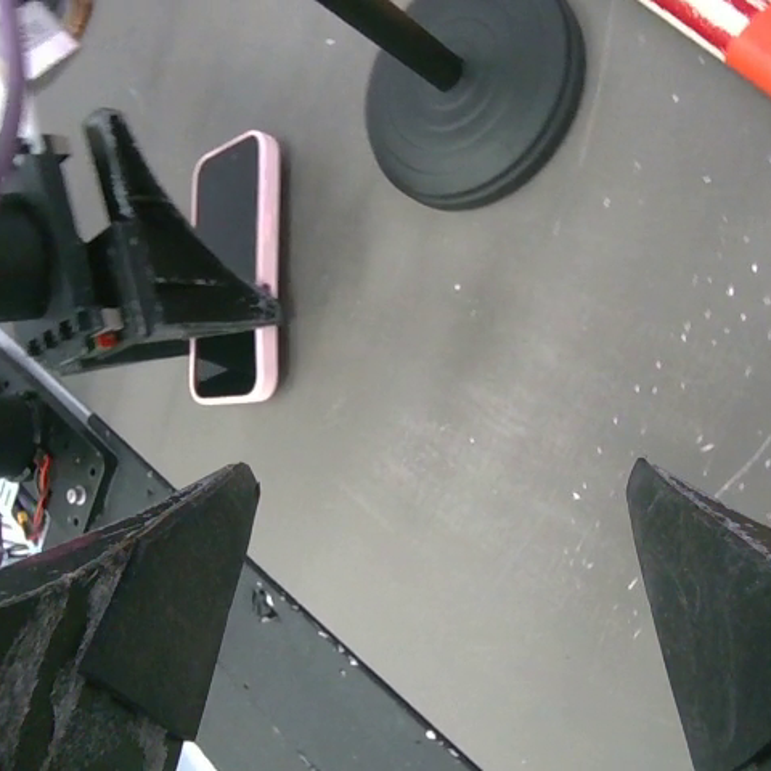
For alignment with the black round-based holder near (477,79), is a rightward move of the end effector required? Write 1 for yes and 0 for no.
1

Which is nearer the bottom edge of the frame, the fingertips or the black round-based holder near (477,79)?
the fingertips

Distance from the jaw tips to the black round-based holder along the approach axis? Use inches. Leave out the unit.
8.0

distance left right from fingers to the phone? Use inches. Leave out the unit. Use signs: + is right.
-4.9

